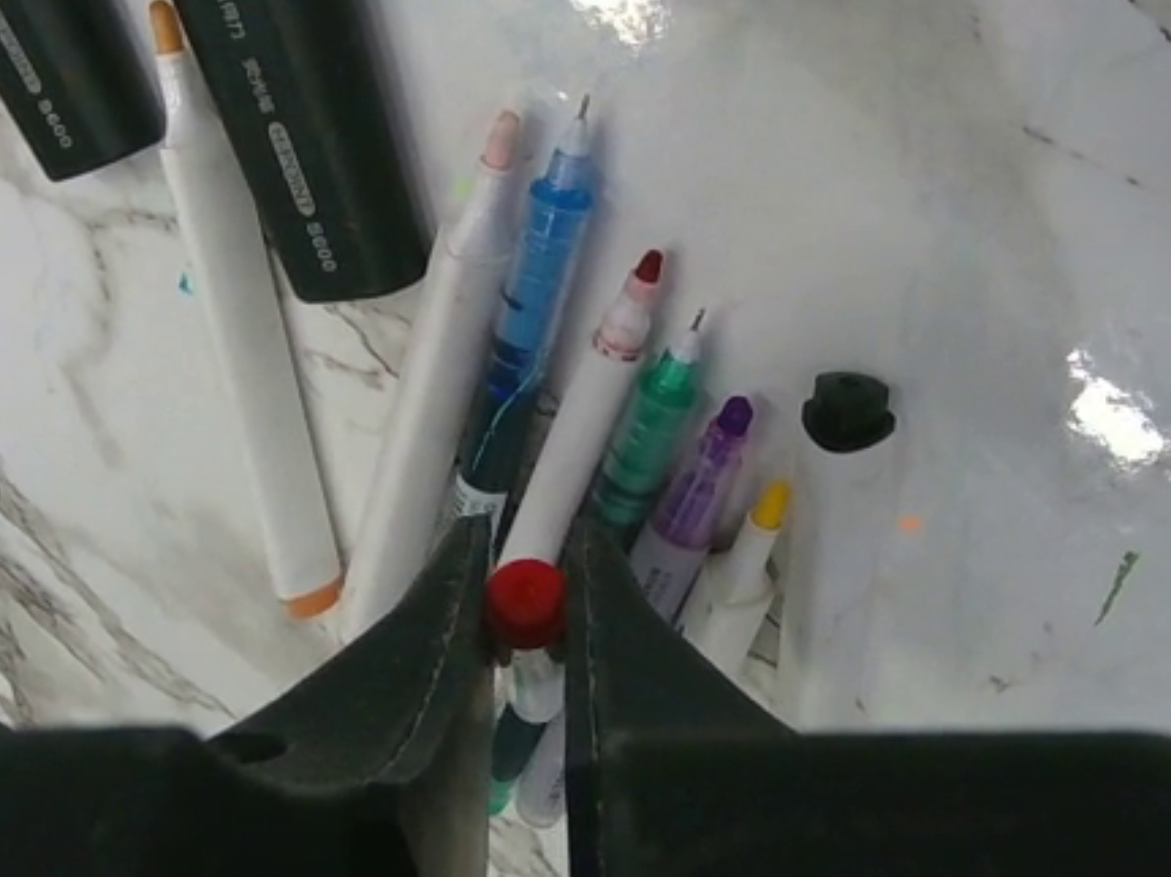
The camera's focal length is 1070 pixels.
- farther object (the red cap at 528,620 | the pen at 213,204): The pen
- the pen at 213,204 / the white marker at 607,370 distance: 7 cm
- longest extent of the pen at 213,204: 11 cm
